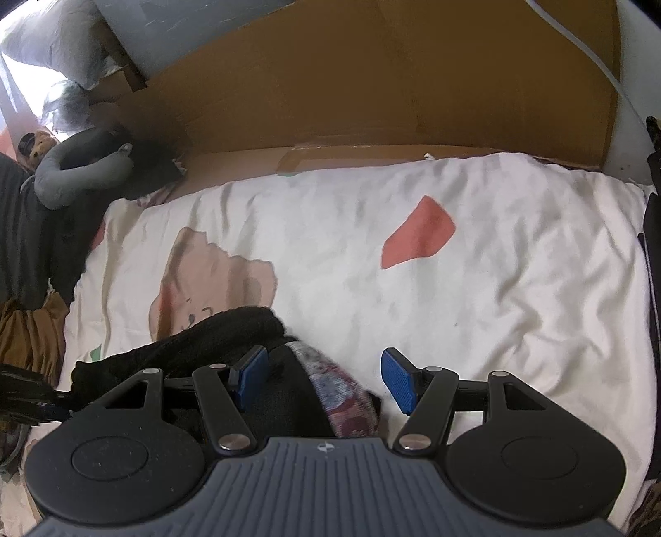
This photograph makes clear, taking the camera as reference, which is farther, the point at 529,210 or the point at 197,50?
the point at 197,50

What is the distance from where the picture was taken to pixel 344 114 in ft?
1.21

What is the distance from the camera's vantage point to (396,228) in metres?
0.27

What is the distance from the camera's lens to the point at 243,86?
1.312ft

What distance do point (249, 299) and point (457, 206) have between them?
0.700 feet

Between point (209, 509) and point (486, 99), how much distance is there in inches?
14.20

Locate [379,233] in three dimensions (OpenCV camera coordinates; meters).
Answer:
(0.047, -0.045, 0.279)

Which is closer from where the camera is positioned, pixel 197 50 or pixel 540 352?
pixel 540 352

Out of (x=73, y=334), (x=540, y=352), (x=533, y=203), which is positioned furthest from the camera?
(x=73, y=334)

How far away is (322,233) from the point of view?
306 mm

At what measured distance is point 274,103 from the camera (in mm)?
404

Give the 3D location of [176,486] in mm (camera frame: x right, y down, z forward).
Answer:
(-27, 36, 40)

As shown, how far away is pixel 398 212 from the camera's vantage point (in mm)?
283

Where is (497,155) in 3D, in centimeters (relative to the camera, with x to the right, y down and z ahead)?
(16.5, -12.3, 25.0)

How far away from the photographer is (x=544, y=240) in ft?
0.67

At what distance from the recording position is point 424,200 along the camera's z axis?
0.898 ft

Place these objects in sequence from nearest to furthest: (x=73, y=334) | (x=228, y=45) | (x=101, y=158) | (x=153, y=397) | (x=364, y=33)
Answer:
(x=153, y=397)
(x=364, y=33)
(x=228, y=45)
(x=73, y=334)
(x=101, y=158)

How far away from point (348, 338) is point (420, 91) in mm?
274

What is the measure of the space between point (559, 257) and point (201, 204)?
441mm

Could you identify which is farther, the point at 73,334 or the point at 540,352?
the point at 73,334

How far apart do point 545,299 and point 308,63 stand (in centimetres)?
36.7

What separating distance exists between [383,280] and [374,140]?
23.0 cm

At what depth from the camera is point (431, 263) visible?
0.792 ft
